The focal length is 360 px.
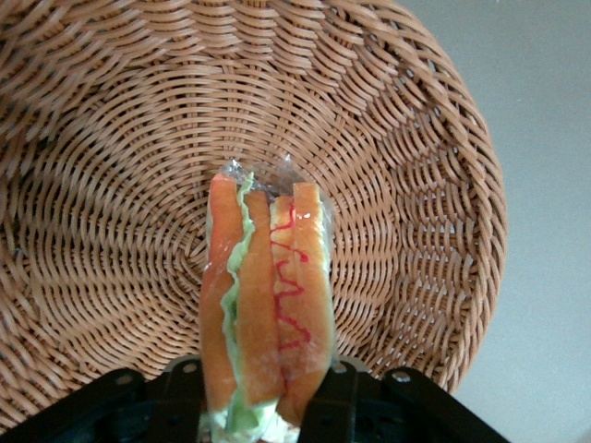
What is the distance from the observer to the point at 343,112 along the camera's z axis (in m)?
0.20

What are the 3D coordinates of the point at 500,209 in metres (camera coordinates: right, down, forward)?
(0.100, -0.009, 0.177)

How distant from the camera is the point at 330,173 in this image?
201 millimetres

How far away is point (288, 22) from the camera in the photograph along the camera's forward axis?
0.524 feet

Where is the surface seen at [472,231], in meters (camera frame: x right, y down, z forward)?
(0.090, 0.002, 0.184)

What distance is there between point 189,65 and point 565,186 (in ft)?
0.84

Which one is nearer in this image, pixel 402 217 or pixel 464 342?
pixel 464 342

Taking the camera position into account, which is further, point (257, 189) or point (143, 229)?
point (143, 229)

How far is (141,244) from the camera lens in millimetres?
196

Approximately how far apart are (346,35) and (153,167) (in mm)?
115

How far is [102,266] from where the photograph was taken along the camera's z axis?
197 millimetres

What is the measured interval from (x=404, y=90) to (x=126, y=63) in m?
0.13

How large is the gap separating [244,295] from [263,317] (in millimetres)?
10

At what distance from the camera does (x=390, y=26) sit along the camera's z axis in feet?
0.49

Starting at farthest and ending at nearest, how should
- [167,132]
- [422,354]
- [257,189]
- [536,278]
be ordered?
1. [536,278]
2. [422,354]
3. [167,132]
4. [257,189]

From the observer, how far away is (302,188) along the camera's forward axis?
0.14 metres

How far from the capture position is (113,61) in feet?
0.55

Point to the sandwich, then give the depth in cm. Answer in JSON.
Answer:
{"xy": [268, 295], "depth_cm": 11.9}
